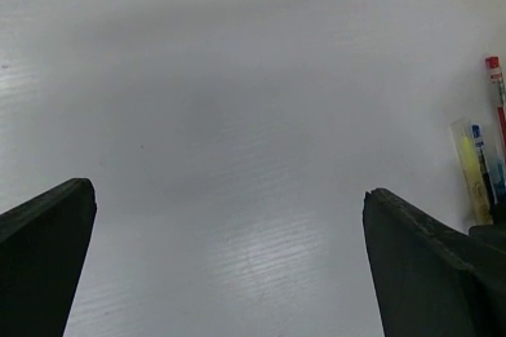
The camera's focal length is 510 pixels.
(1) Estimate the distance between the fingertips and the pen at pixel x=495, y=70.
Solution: 308 millimetres
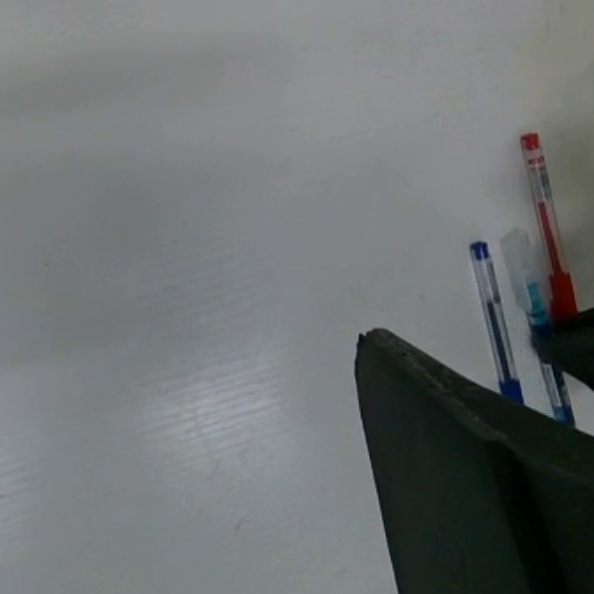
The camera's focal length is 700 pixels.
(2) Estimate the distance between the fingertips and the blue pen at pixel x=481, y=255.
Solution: 278 millimetres
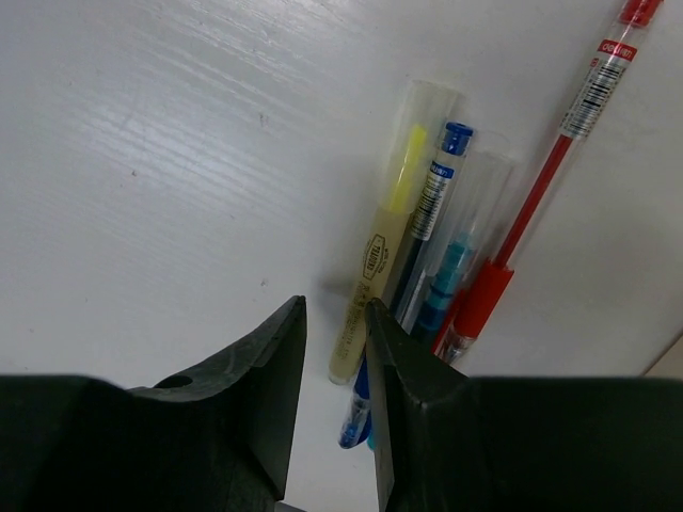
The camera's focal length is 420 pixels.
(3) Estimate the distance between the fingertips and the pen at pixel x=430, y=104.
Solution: 74 millimetres
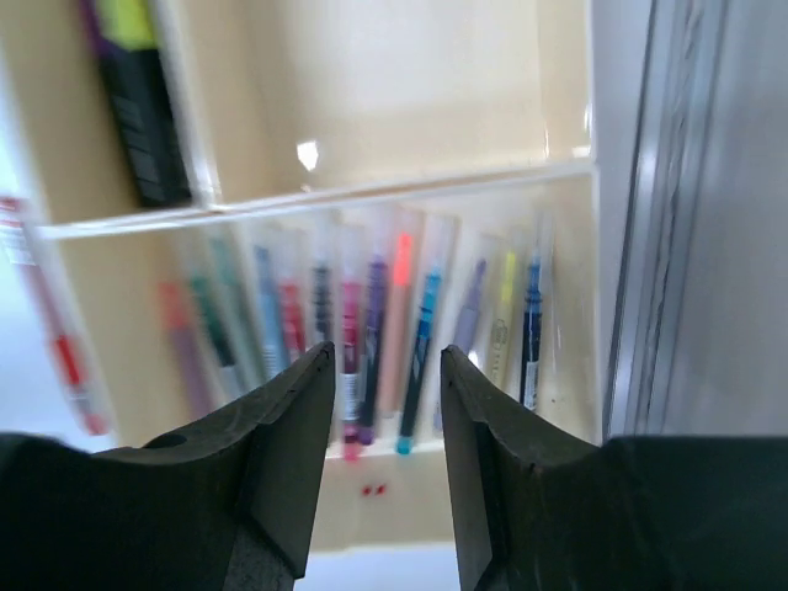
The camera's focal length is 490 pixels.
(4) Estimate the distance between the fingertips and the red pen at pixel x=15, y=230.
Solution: 252 millimetres
